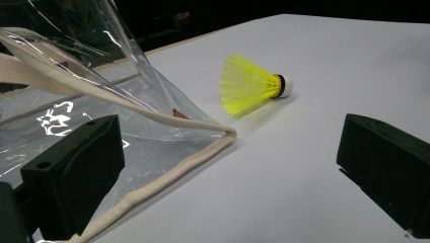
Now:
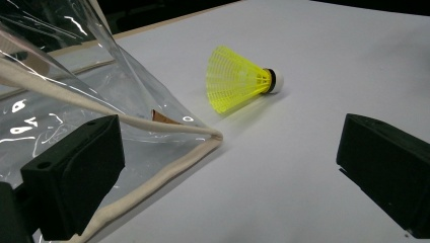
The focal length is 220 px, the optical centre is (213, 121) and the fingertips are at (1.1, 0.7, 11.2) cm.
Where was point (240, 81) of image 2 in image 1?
[252, 86]
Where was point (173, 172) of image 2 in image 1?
[192, 163]
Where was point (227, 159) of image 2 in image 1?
[240, 154]
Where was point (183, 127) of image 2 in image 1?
[200, 122]
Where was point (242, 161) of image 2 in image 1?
[255, 155]
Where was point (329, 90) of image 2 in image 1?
[336, 94]
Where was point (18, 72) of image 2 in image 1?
[66, 76]
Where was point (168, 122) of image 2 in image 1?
[187, 118]
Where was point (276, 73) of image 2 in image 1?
[285, 78]
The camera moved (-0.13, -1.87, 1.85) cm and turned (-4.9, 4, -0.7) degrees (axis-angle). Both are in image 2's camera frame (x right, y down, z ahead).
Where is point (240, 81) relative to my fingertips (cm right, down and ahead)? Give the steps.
In image 1: (252, 86)
Lens distortion: small
Without the rotation = (252, 86) rotated by (4.9, -4, 0.7) degrees = (237, 67)
Disparity in y = 67 - 81 = -14 px
Pixels from centre = 67 - 121 = -54 px
Depth = (focal length * move down - pixels from centre * move ahead) / disparity = (220 * (-1.87) - (-54) * 1.85) / (-14) = (-411.4 - (-99.9)) / (-14) = -311.5 / (-14) = 22.2 cm
Right of the camera = (x - centre x) * depth / focal length = (240 - 213) * 22.2 / 220 = 2.7 cm
Down from the camera = (y - centre y) * depth / focal length = (81 - 121) * 22.2 / 220 = -4.0 cm
From the fingertips = (right, down, depth) - fingertips = (2.7, -4.0, 22.2) - (1.1, 0.7, 11.2) = (1.6, -4.7, 11.0) cm
Is that point where the fingertips would close? no
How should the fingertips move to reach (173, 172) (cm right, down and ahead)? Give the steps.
In image 1: (192, 163)
Lens distortion: small
Without the rotation = (192, 163) rotated by (4.9, -4, 0.7) degrees = (176, 144)
Disparity in y = 144 - 172 = -28 px
Pixels from centre = 144 - 121 = 23 px
Depth = (focal length * move down - pixels from centre * move ahead) / disparity = (220 * (-1.87) - 23 * 1.85) / (-28) = (-411.4 - 42.55) / (-28) = -453.95 / (-28) = 16.2 cm
Right of the camera = (x - centre x) * depth / focal length = (173 - 213) * 16.2 / 220 = -2.9 cm
Down from the camera = (y - centre y) * depth / focal length = (172 - 121) * 16.2 / 220 = 3.8 cm
From the fingertips = (right, down, depth) - fingertips = (-2.9, 3.8, 16.2) - (1.1, 0.7, 11.2) = (-4.0, 3.1, 5.0) cm
Is that point where the fingertips would close? no
